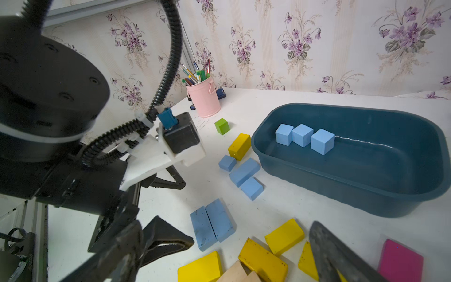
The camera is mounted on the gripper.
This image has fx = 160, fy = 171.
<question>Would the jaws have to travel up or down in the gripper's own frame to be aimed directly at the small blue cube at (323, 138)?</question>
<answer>down</answer>
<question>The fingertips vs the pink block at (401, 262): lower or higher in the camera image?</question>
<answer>higher</answer>
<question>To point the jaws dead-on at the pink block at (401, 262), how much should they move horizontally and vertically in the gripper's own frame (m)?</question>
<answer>0.188m to the right and 0.099m down</answer>
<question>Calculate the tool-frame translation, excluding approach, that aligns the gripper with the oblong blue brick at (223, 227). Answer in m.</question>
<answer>0.008m to the left and 0.141m down</answer>
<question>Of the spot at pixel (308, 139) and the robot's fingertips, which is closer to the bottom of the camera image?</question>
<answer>the robot's fingertips</answer>
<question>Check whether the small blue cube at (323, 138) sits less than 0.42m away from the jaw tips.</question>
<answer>yes</answer>
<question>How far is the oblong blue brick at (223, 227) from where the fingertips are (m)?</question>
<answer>~0.176m</answer>
